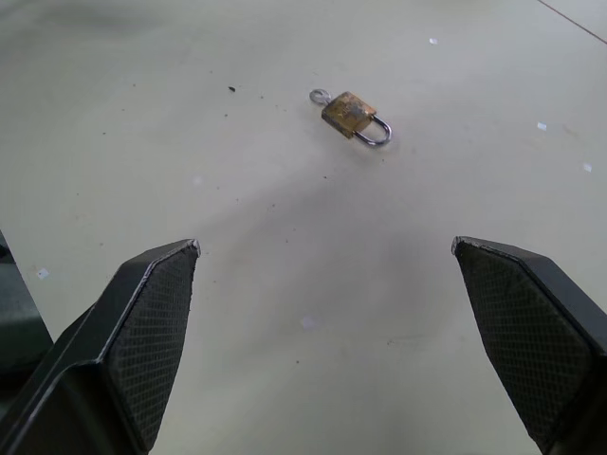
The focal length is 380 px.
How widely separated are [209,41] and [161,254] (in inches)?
7.95

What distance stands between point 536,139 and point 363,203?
0.100 meters

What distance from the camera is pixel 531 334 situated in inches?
2.73

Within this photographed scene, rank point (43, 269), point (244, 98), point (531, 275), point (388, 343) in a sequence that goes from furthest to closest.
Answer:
point (244, 98) → point (43, 269) → point (388, 343) → point (531, 275)

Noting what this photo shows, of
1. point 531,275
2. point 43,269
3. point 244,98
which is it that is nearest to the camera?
point 531,275

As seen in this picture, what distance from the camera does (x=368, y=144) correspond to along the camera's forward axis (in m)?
0.196

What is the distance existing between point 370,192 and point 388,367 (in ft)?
0.280

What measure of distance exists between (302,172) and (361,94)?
6.2 cm

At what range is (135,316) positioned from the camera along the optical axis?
0.211 ft

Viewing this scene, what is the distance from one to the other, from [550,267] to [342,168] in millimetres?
127

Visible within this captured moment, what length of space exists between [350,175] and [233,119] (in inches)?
2.92

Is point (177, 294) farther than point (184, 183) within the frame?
No

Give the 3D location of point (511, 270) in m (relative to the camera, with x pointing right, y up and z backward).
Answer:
(0.044, -0.009, -0.076)

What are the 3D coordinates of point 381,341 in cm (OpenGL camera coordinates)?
(3.0, -4.2, -13.5)

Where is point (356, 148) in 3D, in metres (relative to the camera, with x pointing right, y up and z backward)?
(0.030, 0.041, -0.196)

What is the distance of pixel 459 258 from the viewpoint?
0.336 feet

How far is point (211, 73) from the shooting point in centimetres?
22.6

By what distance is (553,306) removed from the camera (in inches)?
2.53

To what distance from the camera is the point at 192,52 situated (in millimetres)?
235

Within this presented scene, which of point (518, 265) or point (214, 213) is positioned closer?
point (518, 265)

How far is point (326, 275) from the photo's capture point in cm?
16.0

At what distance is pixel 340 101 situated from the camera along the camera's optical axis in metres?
0.206

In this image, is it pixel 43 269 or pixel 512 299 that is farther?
pixel 43 269
